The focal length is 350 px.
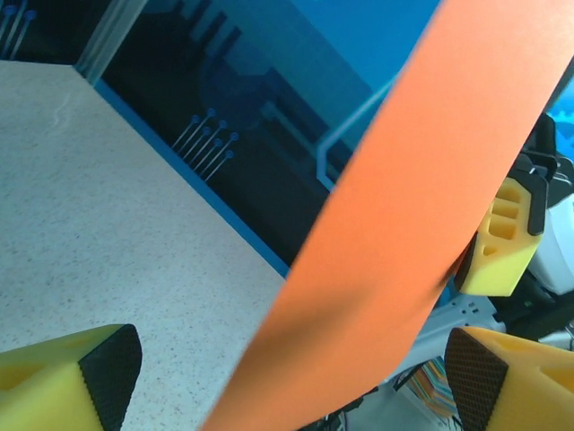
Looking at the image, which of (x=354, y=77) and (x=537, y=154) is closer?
(x=537, y=154)

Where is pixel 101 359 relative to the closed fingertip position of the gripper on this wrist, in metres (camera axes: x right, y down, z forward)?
(-0.042, -0.002, -0.017)

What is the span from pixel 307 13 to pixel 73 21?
461mm

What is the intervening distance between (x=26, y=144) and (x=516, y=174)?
625mm

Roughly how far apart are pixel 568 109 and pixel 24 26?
1.023m

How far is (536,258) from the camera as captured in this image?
1.253 ft

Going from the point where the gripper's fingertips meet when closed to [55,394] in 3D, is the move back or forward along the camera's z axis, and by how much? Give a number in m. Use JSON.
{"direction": "back", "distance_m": 0.031}

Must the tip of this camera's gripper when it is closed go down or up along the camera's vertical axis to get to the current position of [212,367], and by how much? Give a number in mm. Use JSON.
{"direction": "down", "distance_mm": 186}

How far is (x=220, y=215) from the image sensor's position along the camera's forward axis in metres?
0.779

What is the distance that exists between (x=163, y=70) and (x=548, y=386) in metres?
0.864

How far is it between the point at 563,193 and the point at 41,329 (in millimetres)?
517

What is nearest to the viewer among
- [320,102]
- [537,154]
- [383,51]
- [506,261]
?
[506,261]

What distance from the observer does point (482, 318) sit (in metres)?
0.464

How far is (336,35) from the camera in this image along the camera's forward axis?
0.676 metres

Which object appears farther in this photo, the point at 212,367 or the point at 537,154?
the point at 212,367

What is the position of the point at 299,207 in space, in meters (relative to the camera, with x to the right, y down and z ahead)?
(0.028, -0.017, 0.812)

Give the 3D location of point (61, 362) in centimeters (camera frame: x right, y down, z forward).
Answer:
(-4.5, 2.9, 6.9)

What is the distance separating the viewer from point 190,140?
821 millimetres

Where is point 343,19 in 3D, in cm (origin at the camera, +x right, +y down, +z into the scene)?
(10.9, -37.5, 66.4)

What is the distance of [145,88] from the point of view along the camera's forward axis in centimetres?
80.4

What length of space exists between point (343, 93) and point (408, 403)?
0.730 m

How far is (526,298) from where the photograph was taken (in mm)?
451

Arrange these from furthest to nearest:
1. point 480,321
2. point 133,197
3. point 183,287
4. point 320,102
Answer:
1. point 320,102
2. point 133,197
3. point 183,287
4. point 480,321

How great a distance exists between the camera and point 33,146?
1.737 ft

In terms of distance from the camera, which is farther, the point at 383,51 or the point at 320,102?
the point at 320,102

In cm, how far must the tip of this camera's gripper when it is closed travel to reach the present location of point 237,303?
56.2

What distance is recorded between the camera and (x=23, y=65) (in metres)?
0.637
